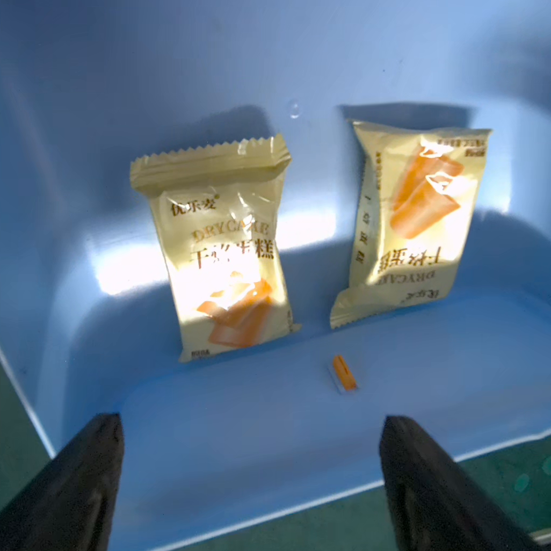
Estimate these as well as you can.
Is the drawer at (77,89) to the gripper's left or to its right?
left
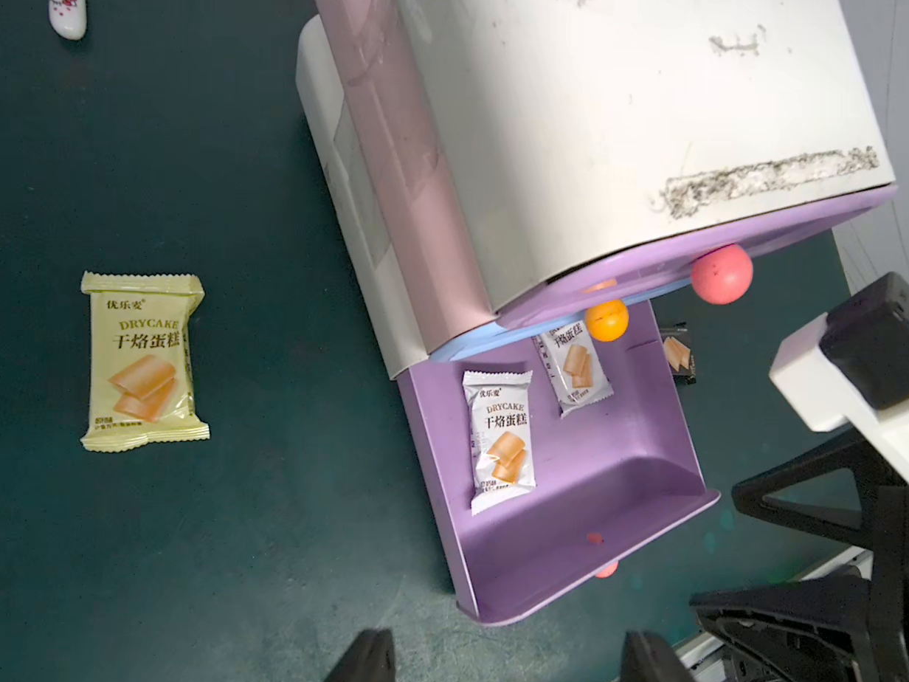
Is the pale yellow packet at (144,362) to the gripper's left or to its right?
left
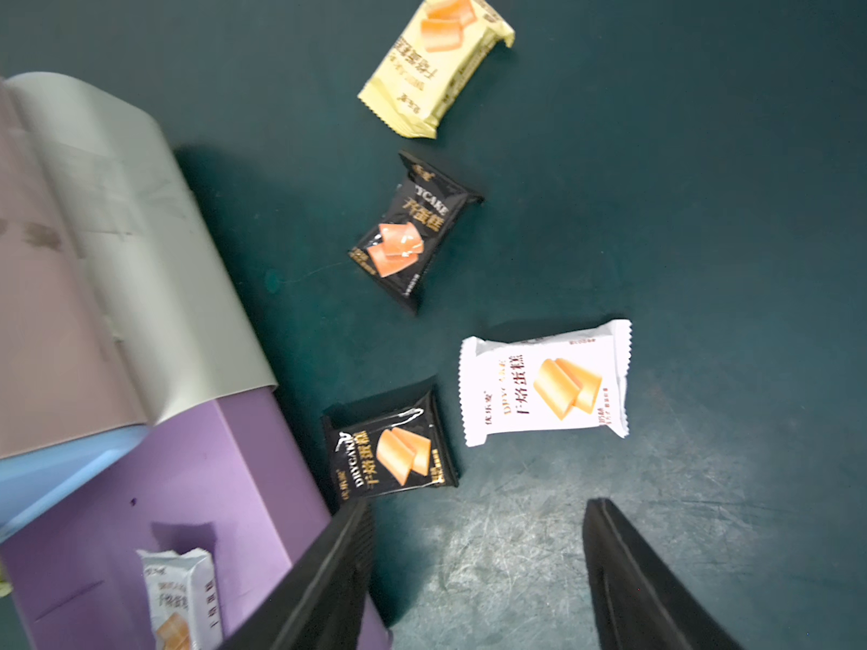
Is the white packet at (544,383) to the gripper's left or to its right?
right
